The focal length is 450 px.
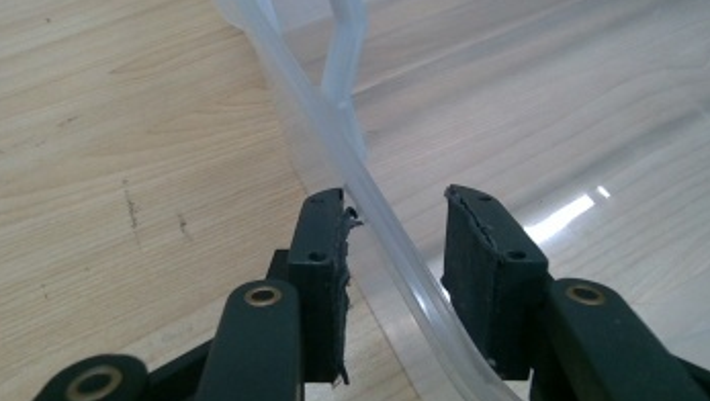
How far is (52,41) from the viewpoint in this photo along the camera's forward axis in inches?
10.75

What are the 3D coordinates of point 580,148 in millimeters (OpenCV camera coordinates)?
(112, -26, 221)

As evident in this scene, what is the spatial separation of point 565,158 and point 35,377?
0.824ft

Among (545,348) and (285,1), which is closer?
(545,348)

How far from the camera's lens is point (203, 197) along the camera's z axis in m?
0.214

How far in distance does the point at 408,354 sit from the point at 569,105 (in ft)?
0.515

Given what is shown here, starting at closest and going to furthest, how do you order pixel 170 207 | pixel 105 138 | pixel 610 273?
pixel 610 273
pixel 170 207
pixel 105 138

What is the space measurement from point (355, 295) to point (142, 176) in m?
0.123

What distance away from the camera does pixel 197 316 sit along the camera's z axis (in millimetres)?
184

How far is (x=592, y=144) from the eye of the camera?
222 millimetres

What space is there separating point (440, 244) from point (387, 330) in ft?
0.148

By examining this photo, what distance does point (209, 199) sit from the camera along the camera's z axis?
0.213 metres

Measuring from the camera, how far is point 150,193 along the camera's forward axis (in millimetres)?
216

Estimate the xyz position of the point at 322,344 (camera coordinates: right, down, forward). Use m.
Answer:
(-0.006, 0.026, 0.079)

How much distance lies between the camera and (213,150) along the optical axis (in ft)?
0.746

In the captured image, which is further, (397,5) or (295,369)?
(397,5)

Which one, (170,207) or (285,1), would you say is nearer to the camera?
(170,207)

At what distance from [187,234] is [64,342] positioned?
6.5cm

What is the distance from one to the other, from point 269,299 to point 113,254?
16.0 centimetres

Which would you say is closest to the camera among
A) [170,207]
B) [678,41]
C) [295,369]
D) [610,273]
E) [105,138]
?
[295,369]

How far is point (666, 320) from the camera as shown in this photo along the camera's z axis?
177mm

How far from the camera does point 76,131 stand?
23.6cm

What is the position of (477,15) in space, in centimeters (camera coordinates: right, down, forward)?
(7.6, -11.5, 27.4)
